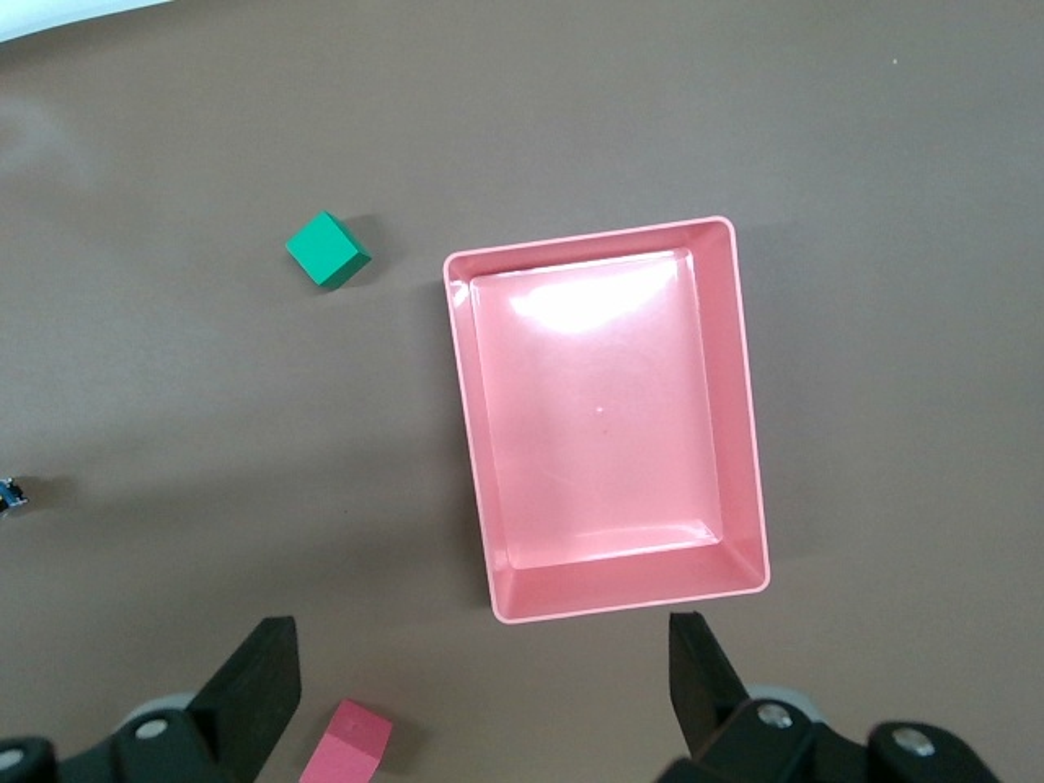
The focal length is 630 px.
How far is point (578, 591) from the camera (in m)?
0.58
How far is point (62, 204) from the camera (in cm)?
61.7
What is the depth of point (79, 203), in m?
0.62
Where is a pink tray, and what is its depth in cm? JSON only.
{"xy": [599, 343], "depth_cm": 61.9}
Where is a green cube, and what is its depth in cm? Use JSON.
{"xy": [323, 245], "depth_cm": 56.9}
